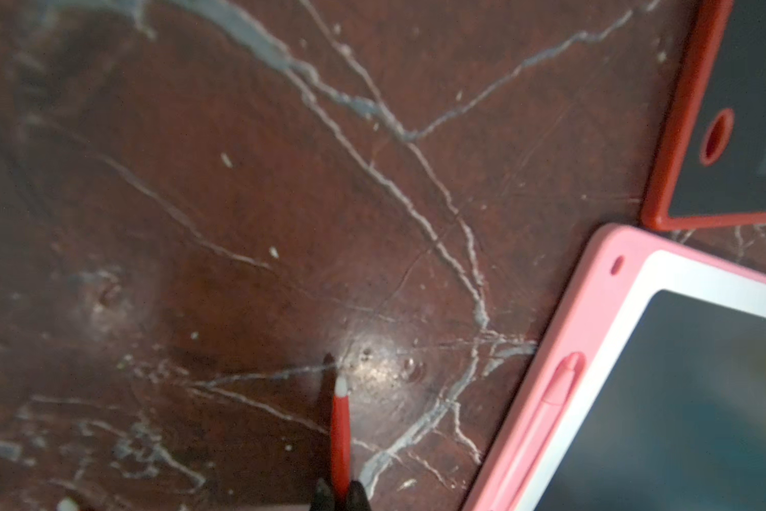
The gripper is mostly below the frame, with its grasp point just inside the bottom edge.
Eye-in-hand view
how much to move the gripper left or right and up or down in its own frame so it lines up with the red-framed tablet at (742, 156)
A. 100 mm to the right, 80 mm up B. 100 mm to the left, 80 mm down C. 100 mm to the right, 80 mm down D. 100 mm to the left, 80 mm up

A

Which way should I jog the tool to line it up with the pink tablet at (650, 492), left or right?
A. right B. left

A

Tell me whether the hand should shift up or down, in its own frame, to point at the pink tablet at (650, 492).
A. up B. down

B

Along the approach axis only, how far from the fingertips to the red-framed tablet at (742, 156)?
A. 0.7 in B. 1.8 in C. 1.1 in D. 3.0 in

C

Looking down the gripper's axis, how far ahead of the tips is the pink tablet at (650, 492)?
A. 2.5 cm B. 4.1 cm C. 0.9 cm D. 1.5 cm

A

